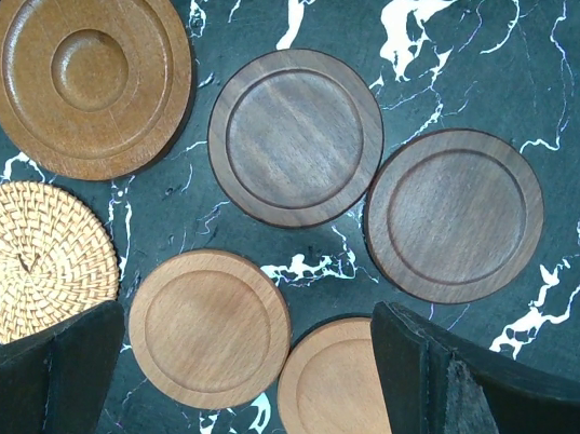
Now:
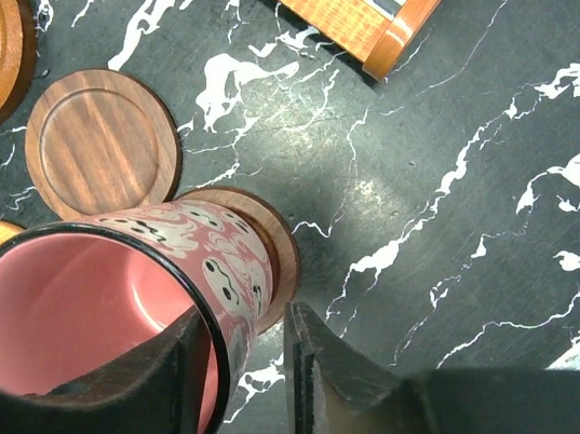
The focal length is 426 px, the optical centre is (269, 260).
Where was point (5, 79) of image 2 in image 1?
[178, 92]
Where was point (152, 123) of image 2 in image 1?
[346, 88]
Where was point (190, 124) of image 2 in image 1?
[380, 80]
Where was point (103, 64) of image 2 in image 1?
[271, 48]
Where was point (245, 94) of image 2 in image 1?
[431, 30]
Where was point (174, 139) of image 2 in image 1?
[373, 98]
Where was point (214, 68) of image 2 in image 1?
[391, 15]
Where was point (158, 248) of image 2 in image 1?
moved
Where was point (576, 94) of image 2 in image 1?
out of view
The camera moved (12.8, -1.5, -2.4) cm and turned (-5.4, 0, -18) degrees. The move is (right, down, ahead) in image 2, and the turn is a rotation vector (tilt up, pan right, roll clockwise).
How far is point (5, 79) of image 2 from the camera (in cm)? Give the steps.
Match in image 1: (178, 92)
Lens distortion: small
Without the rotation = (178, 92) rotated by (5.4, 0, 18) degrees = (239, 23)
Disparity in x = 239 - 5 = 234 px
Pixels from centre = 239 - 269 = -30 px
Depth = (focal length * move right - pixels from centre * move ahead) / disparity = (426 * 12.8 - (-30) * (-2.4)) / 234 = (5452.8 - 72) / 234 = 5380.8 / 234 = 23.0 cm
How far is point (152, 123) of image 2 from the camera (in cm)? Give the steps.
Match in image 1: (346, 88)
Lens distortion: small
Without the rotation = (346, 88) rotated by (5.4, 0, 18) degrees = (407, 74)
Disparity in x = 407 - 152 = 255 px
Pixels from centre = 407 - 269 = 138 px
Depth = (focal length * move right - pixels from centre * move ahead) / disparity = (426 * 12.8 - 138 * (-2.4)) / 255 = (5452.8 - (-331.2)) / 255 = 5784 / 255 = 22.7 cm
